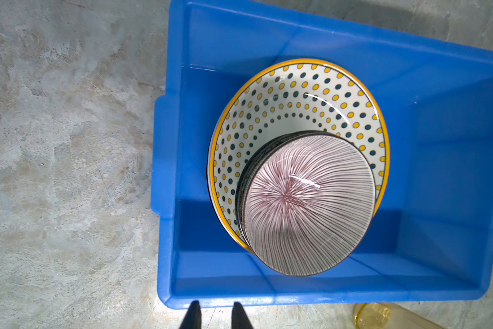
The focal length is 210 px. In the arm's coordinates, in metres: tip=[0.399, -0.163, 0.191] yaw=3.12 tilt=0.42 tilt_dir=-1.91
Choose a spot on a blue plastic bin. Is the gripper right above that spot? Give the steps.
Blue plastic bin: pixel (441, 87)
Going straight down, the gripper lands at: (194, 224)
Offset right in the image ≈ 0.303 m
Offset up in the image ≈ 0.159 m
Image right, in the arm's axes = (cos(yaw), sin(yaw)) = (cos(3.12), sin(3.12)) = (-1.000, 0.022)
Image up, in the arm's axes = (-sin(yaw), cos(yaw)) = (-0.022, -1.000)
Move = offset right * image right + offset up * image up = 0.303 * (-1.000, 0.022) + 0.159 * (-0.022, -1.000) = (-0.306, -0.152) m
Goal = tip + move = (0.399, -0.163) + (-0.306, -0.152) = (0.093, -0.315) m
Length of the move = sqrt((-0.306)^2 + (-0.152)^2) = 0.342 m
Lined up (within 0.02 m)? 0.342 >= 0.02, so no
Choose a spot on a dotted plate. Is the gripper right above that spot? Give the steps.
Dotted plate: pixel (303, 95)
Going straight down, the gripper lands at: (194, 224)
Offset right in the image ≈ 0.123 m
Offset up in the image ≈ 0.143 m
Image right, in the arm's axes = (cos(yaw), sin(yaw)) = (cos(3.12), sin(3.12)) = (-1.000, 0.022)
Image up, in the arm's axes = (-sin(yaw), cos(yaw)) = (-0.022, -1.000)
Move = offset right * image right + offset up * image up = 0.123 * (-1.000, 0.022) + 0.143 * (-0.022, -1.000) = (-0.126, -0.140) m
Goal = tip + move = (0.399, -0.163) + (-0.126, -0.140) = (0.273, -0.303) m
Length of the move = sqrt((-0.126)^2 + (-0.140)^2) = 0.188 m
Lined up (within 0.02 m)? 0.188 >= 0.02, so no
